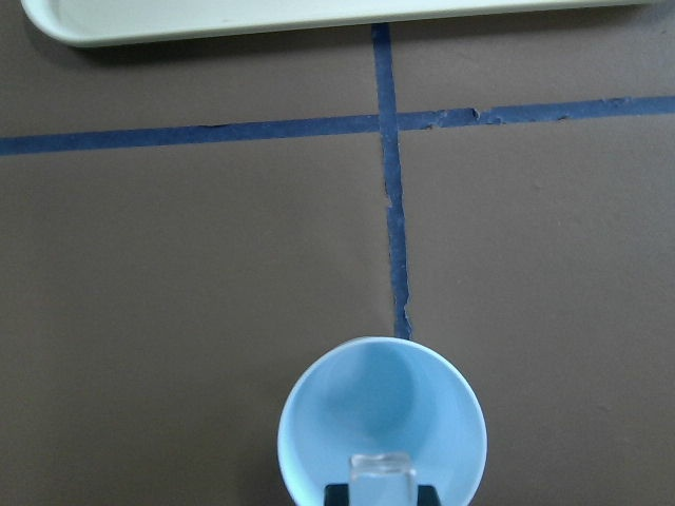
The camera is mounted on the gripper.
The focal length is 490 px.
> depth of point (68, 130)
Options: 3 inches | 11 inches | 6 inches
11 inches
> what depth is point (17, 17) at
Options: 2 inches | 4 inches | 11 inches | 7 inches
11 inches
> What is the distance between the camera and point (37, 433)?
Options: 34 inches | 10 inches | 19 inches
10 inches
> What distance is point (186, 45) from the camera at?
Options: 5 inches | 11 inches
11 inches
> Distance, point (37, 433) to point (68, 130)?
Options: 14 inches | 29 inches | 6 inches | 62 inches
6 inches
> What is the direct line distance between point (449, 100) and point (186, 45)?
Options: 6 inches | 17 inches | 10 inches | 30 inches
6 inches
